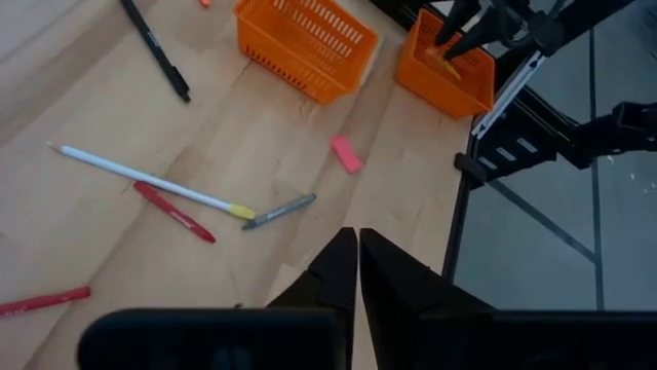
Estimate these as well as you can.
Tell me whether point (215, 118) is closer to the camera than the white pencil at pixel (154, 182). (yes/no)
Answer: No.
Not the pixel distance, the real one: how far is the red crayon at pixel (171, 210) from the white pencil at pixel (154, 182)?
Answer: 1.2 inches.
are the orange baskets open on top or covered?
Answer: They're open on top, with no lids.
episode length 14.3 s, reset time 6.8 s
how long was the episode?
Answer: 14.3 s
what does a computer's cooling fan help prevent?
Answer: Overheating
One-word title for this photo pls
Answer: Stationery
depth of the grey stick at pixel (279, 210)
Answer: 13.9 inches.
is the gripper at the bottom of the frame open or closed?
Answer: It looks closed, with its two dark fingers nearly touching.
